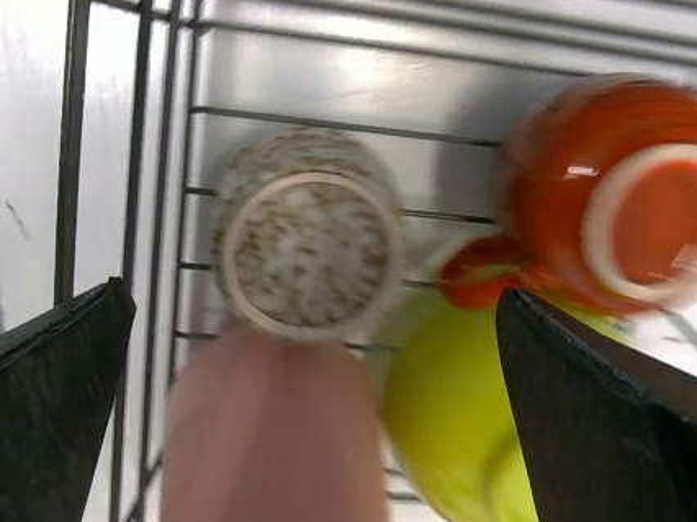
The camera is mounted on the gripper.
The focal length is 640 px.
(1) How far does the arm still need to advance before the fingertips are even with the dark red-orange mug? Use centimeters.
Solution: The dark red-orange mug is 5.0cm ahead.
(2) fingers to the rack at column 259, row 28 how far
Use centimeters.
Solution: The rack is 13.3cm away.
(3) which way to nudge the arm for the dark red-orange mug, left or right
Solution: Right, judging by the image.
